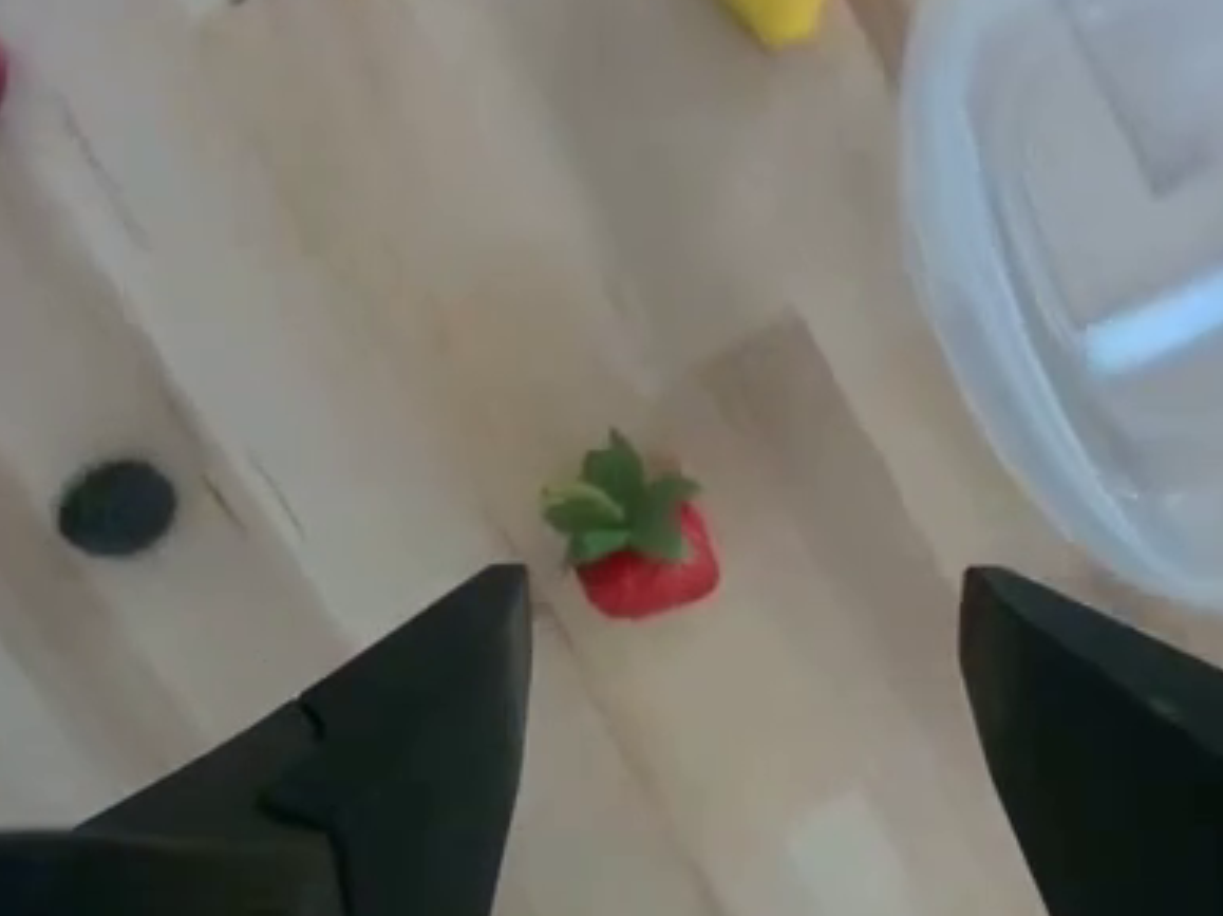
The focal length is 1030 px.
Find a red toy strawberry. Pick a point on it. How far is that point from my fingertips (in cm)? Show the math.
Where the fingertips would meet: at (772, 608), depth ≈ 10.9 cm
Red toy strawberry: at (641, 553), depth ≈ 22.2 cm
Ahead = object depth - fingertip depth = 22.2 - 10.9 = 11.3 cm
Right of the fingertips ≈ -1.7 cm
Down from the fingertips ≈ 0.7 cm
Total distance = √(ahead² + right² + down²) = √(11.3² + (-1.7)² + 0.7²) = 11.4 cm
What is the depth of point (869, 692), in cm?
26.3
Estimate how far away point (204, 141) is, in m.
0.232
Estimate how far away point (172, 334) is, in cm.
23.7
